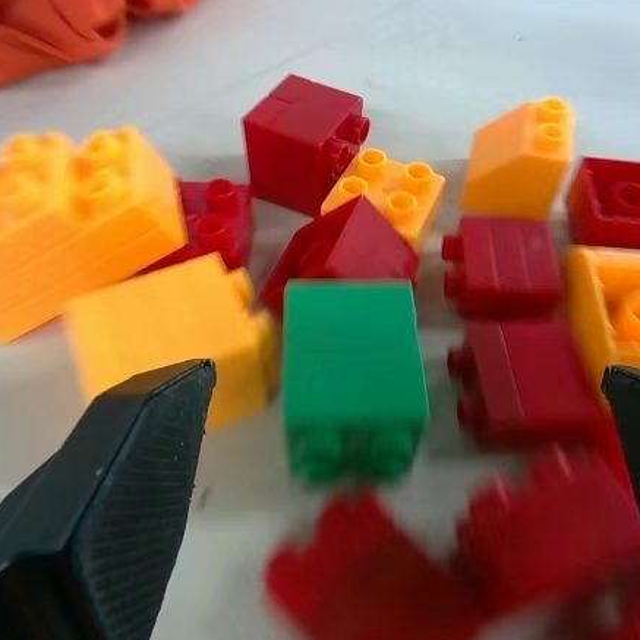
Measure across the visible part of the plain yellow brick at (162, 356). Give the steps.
Actual size: about 4.5 cm
Edge pixels: (81, 384), (271, 320)
Apparent size = sqrt((271 - 81)^2 + (384 - 320)^2) = 200 px
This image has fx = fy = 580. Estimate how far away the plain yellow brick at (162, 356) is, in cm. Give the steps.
Distance from the camera = focal length * actual size / apparent size = 580 * 4.5 / 200 = 13.1 cm
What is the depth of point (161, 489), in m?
0.08
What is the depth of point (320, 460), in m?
0.13
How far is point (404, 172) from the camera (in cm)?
18.4
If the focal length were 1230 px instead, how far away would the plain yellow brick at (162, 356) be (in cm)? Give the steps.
Distance from the camera = focal length * actual size / apparent size = 1230 * 4.5 / 200 = 27.7 cm
